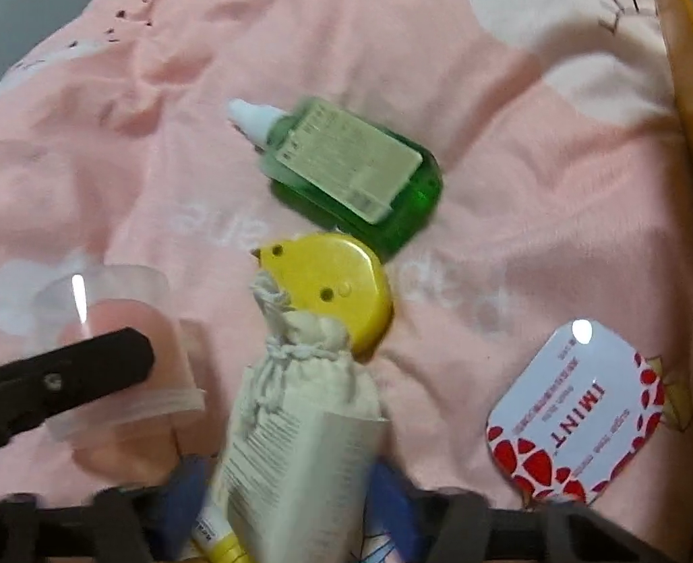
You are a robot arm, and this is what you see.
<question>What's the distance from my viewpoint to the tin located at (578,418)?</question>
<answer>148 mm.</answer>
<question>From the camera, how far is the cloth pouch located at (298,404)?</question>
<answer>134 mm.</answer>
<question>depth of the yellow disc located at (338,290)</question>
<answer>202 mm.</answer>
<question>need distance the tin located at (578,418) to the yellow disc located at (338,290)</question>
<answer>103 mm.</answer>
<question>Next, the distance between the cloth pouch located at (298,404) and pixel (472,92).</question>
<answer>159 mm.</answer>
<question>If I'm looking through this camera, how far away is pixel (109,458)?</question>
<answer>172 mm.</answer>
